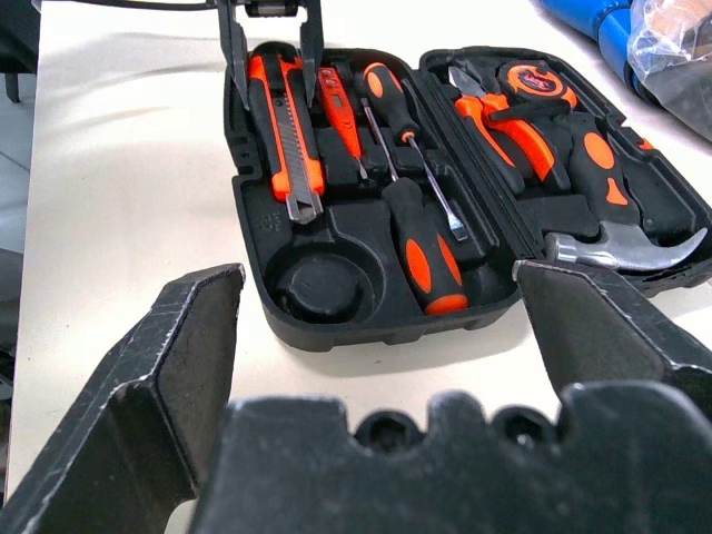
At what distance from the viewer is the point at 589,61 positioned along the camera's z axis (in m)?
0.483

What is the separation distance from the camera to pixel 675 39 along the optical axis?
0.346 metres

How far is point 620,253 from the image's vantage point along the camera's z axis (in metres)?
0.254

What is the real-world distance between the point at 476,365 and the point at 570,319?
0.152 meters

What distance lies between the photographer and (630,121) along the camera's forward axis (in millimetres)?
405

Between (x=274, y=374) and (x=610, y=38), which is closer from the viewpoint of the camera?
(x=274, y=374)

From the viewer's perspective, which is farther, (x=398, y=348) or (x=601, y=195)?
(x=601, y=195)

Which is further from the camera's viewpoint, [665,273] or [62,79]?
[62,79]

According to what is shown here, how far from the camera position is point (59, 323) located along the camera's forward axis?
0.205m

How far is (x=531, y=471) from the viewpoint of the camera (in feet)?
0.135

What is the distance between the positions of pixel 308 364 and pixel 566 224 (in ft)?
0.577

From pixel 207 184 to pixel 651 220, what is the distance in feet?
0.919

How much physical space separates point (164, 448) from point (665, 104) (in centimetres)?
45.0

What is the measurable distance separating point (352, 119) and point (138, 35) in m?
0.221

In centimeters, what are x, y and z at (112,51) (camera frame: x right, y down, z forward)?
(-19.3, -17.5, 35.2)

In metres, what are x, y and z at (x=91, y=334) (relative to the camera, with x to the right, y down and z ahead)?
(-0.122, 0.032, 0.204)

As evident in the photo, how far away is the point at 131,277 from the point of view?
22.6 cm

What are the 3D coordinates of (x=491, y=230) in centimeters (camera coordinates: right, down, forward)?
(8.0, -2.0, 24.9)

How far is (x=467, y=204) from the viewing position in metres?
0.263

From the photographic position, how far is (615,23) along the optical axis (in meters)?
0.412

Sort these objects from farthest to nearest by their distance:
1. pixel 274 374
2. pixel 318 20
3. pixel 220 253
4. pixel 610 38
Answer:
pixel 610 38 → pixel 318 20 → pixel 220 253 → pixel 274 374

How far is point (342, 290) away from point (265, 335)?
4.4 centimetres

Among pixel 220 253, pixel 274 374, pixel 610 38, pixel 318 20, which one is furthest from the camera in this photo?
pixel 610 38
